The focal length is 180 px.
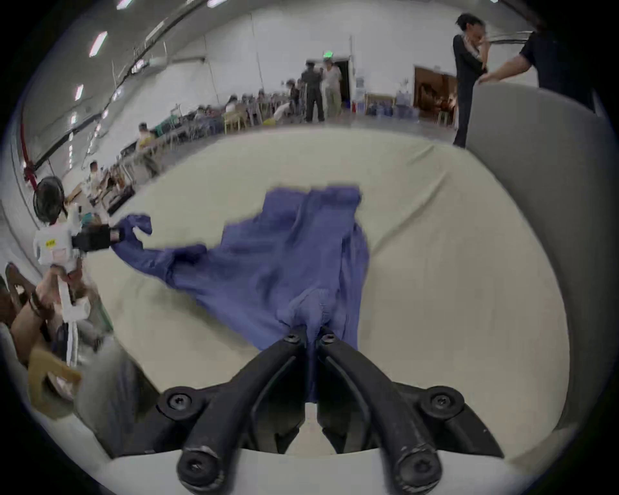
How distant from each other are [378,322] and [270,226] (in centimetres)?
26.7

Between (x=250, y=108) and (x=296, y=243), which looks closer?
(x=296, y=243)

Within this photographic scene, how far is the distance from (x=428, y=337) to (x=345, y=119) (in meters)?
5.350

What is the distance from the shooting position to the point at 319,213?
0.383 metres

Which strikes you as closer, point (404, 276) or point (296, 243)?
point (404, 276)

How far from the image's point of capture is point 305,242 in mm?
333

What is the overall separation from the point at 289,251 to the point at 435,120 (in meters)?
7.820

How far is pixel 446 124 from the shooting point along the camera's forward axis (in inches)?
173.79

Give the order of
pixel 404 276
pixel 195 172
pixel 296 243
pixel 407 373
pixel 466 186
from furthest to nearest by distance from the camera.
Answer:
pixel 195 172 → pixel 466 186 → pixel 296 243 → pixel 404 276 → pixel 407 373

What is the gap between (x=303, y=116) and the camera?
12.738 feet

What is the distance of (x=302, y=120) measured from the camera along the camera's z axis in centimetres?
395.5

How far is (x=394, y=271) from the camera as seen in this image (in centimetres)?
28.6

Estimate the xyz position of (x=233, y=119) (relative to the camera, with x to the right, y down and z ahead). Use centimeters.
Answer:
(-216.1, -366.4, 409.7)

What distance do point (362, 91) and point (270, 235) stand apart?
266.58 inches

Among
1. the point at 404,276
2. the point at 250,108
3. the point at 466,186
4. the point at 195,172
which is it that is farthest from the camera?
the point at 250,108

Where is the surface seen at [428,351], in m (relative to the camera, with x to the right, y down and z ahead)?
(0.162, 0.141, 0.189)

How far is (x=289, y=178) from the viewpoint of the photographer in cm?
56.0

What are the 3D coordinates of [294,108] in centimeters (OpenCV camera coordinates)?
(-36.1, -345.5, 368.1)

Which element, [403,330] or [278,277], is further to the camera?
[278,277]

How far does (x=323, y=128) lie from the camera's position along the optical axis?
3.630 feet

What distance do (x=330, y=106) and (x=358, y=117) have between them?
108.1 centimetres

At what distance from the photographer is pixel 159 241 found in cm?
42.1

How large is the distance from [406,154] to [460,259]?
1.931ft
